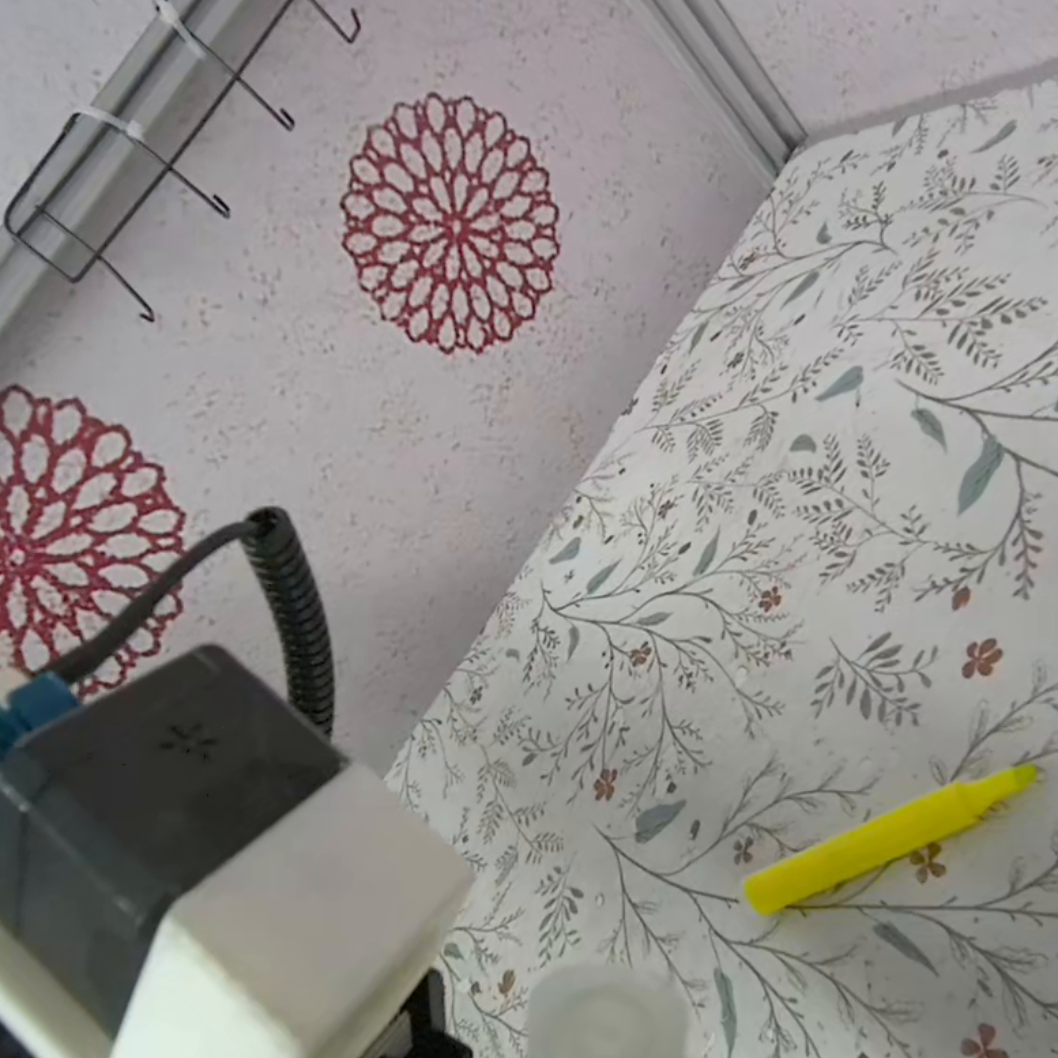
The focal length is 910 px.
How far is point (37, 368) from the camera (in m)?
0.593
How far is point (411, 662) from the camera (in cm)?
76.2
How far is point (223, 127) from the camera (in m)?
0.607
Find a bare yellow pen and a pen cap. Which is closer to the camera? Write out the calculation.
Bare yellow pen: pixel (947, 812), depth ≈ 32.8 cm
Pen cap: pixel (610, 1016), depth ≈ 8.8 cm
Compare the depths: 8.8 < 32.8
Answer: pen cap
